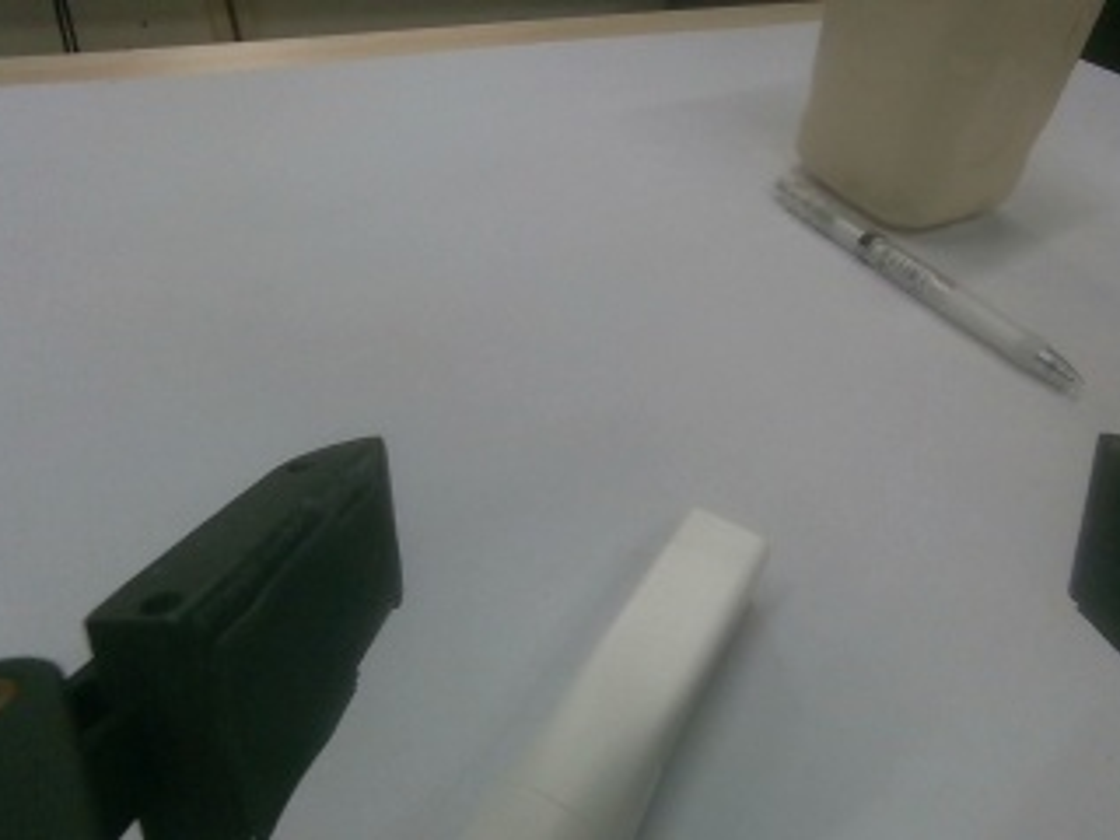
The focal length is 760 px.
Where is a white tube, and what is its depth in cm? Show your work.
Pixel: (575, 789)
Edges: (587, 669), (678, 734)
Span in pixels = sqrt((678 - 587)^2 + (734 - 669)^2) = 112 px
Real span ≈ 1.9 cm
Depth = focal length * real span / span in pixels = 760 * 1.9 / 112 = 12.9 cm
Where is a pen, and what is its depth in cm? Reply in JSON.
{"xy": [869, 246], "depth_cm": 29.4}
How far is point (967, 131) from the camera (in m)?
0.285
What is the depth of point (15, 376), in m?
0.199
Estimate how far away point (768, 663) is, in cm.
16.6
